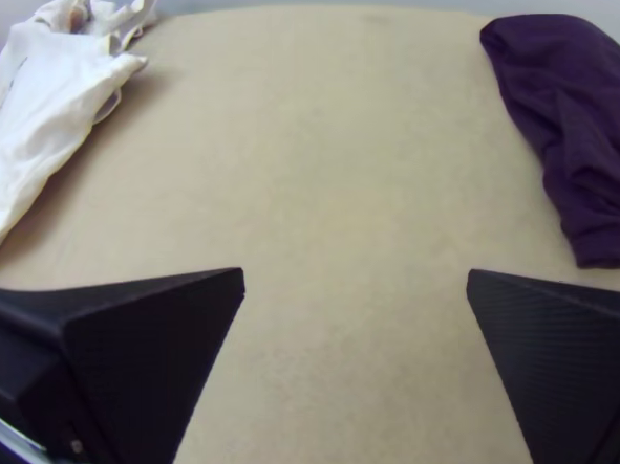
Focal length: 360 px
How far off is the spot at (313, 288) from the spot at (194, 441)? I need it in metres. 0.118 m
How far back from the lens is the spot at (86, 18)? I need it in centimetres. 41.2 cm
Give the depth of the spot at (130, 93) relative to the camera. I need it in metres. 0.337 m
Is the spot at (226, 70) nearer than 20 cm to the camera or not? No
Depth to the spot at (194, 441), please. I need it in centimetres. 17.2 cm
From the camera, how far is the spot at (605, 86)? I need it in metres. 0.193 m
